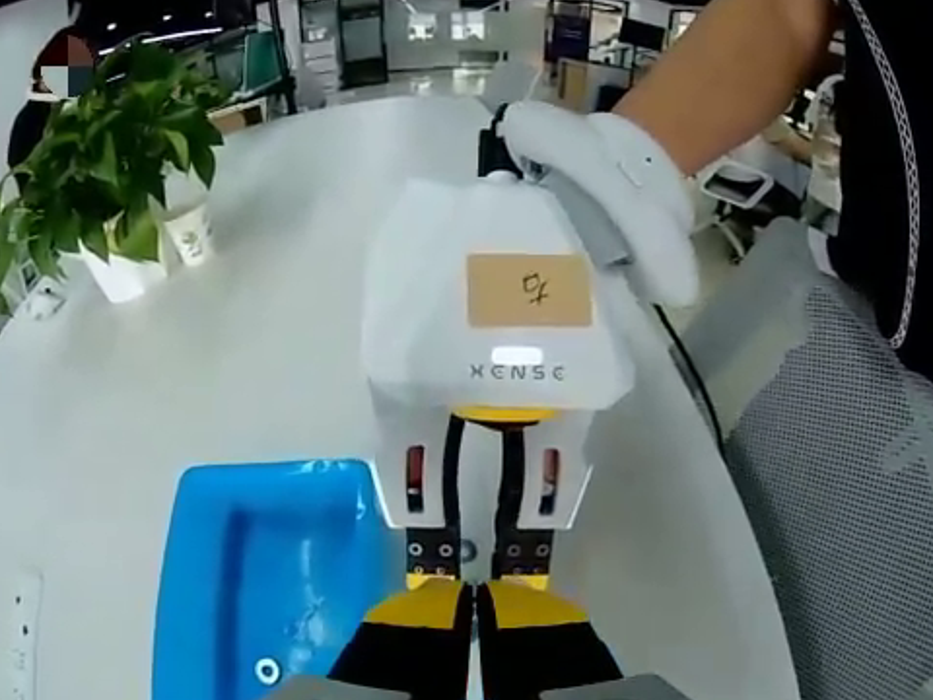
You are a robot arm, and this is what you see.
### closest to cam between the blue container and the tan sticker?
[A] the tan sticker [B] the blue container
A

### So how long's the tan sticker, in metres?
0.024 metres.

